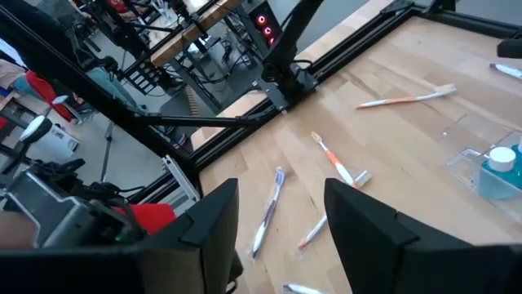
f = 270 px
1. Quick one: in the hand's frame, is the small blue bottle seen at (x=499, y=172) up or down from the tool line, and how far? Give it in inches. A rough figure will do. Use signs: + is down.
4
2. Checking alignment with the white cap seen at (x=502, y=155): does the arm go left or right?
right
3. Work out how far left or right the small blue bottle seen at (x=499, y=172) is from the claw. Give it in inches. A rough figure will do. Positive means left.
-11
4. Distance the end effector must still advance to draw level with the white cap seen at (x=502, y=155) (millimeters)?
194
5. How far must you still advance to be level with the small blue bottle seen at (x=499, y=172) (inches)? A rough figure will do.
8
